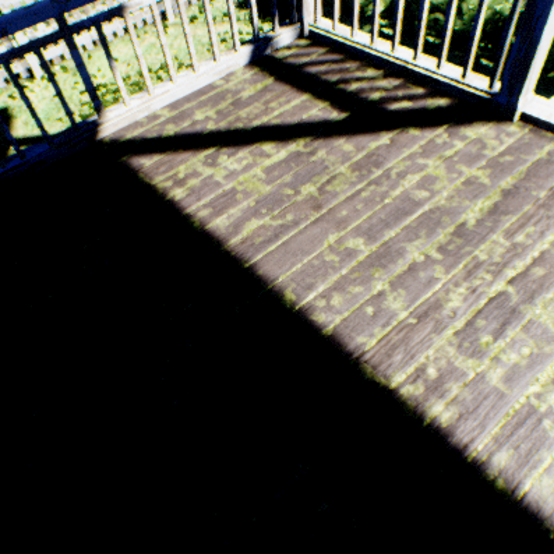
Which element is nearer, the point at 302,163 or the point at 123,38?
the point at 302,163

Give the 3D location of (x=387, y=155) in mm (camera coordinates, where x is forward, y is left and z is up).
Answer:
(3659, -884, 961)

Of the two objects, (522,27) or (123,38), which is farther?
(123,38)

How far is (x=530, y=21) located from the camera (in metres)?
3.30

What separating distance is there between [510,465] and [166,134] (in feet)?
12.1

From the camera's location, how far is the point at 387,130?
12.7 feet

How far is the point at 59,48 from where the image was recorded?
24.0ft

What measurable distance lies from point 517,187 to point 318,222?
4.77 feet

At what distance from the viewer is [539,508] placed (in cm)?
194

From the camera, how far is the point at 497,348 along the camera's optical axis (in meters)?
2.47

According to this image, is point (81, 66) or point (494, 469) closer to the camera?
point (494, 469)

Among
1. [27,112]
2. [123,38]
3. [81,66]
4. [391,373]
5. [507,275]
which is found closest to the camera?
[391,373]

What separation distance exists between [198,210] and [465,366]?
85.4 inches

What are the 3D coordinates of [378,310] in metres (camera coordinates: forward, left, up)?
(2.71, -0.62, -0.21)

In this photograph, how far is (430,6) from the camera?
6239mm

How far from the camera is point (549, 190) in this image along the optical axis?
323 cm

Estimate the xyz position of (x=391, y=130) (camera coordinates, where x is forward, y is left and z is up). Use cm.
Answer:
(387, -97, 122)

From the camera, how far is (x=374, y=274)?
289 centimetres

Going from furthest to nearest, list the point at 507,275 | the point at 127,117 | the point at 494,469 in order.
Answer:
1. the point at 127,117
2. the point at 507,275
3. the point at 494,469

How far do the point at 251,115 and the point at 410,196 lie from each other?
1752mm

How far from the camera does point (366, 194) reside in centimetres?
339

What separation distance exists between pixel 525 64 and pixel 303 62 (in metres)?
2.13

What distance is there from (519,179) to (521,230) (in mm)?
541
